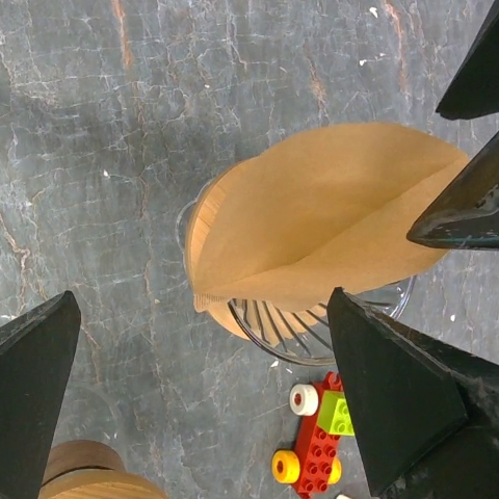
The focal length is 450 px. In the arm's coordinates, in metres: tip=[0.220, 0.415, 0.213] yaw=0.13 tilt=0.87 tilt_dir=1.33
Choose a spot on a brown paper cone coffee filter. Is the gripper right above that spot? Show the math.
Brown paper cone coffee filter: at (303, 217)
Going straight down, the gripper lands at: (95, 249)
Gap right in the picture ≈ 0.065 m
Gap up in the picture ≈ 0.027 m
Picture right, in the arm's axes = (cos(yaw), sin(yaw)) = (cos(0.13), sin(0.13)) = (0.992, 0.130)
Picture up, in the arm's axes = (-sin(yaw), cos(yaw)) = (-0.130, 0.992)
Move = gap right × picture right + gap up × picture up = 0.065 × (0.992, 0.130) + 0.027 × (-0.130, 0.992) = (0.061, 0.035) m
Target = tip + move = (0.220, 0.415) + (0.061, 0.035) = (0.281, 0.450) m
Length of the move = √(0.061² + 0.035²) = 0.070 m
Lined up (within 0.02 m)? 0.070 ≥ 0.02, so no
